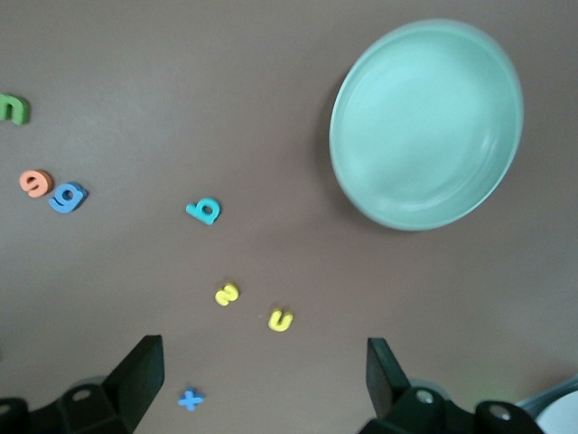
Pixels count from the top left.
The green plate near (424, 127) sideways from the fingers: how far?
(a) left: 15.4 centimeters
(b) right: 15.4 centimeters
(b) right: 15.4 centimeters

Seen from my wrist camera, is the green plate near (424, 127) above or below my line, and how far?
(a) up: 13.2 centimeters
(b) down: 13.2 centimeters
(a) up: 13.2 centimeters

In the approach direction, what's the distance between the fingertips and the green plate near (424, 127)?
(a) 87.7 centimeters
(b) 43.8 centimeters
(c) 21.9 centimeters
(c) 21.9 centimeters

